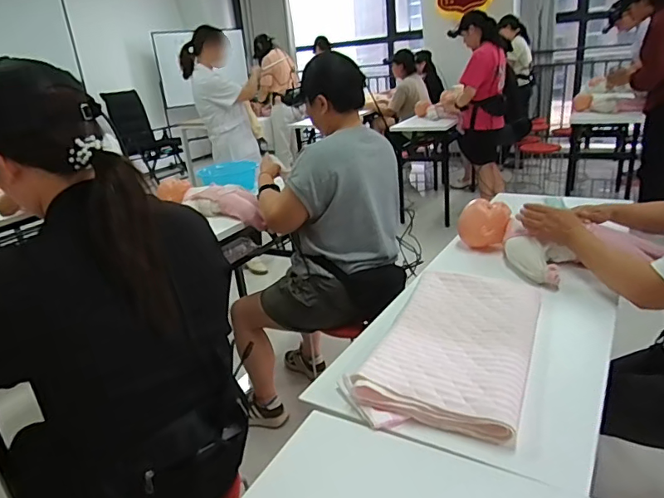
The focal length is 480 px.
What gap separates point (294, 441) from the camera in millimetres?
635

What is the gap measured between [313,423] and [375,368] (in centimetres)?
12.2

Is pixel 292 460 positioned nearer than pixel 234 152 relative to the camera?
Yes

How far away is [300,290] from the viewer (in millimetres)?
1466

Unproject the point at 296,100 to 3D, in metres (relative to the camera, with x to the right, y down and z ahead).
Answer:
(-0.109, -0.459, 1.477)

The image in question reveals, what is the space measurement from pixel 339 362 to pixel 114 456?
37.3cm

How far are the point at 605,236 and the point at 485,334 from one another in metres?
0.450

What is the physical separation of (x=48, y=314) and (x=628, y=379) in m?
1.070

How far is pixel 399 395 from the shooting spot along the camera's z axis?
2.193 feet

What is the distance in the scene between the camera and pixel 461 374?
2.291 ft

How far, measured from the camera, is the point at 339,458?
616 millimetres

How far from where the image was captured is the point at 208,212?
5.378 ft

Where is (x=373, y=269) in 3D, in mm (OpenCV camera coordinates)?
(129, 63, 1476)

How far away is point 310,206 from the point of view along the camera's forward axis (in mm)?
1375

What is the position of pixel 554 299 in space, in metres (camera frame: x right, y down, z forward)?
(0.436, 0.099, 0.942)

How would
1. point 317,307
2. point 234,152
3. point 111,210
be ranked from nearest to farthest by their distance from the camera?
point 111,210 → point 317,307 → point 234,152

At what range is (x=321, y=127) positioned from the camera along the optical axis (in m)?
1.428

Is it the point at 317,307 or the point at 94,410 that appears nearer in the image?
the point at 94,410

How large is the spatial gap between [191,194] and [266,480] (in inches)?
50.99

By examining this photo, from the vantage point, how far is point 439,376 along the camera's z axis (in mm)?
697

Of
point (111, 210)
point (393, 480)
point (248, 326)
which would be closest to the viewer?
point (393, 480)

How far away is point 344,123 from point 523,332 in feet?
2.733
